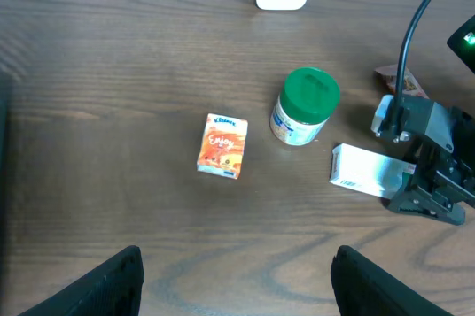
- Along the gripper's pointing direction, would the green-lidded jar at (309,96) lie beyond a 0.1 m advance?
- Yes.
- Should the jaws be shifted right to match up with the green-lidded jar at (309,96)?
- Yes.
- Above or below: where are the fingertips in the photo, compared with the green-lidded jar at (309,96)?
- Below.
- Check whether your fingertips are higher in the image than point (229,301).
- Yes.
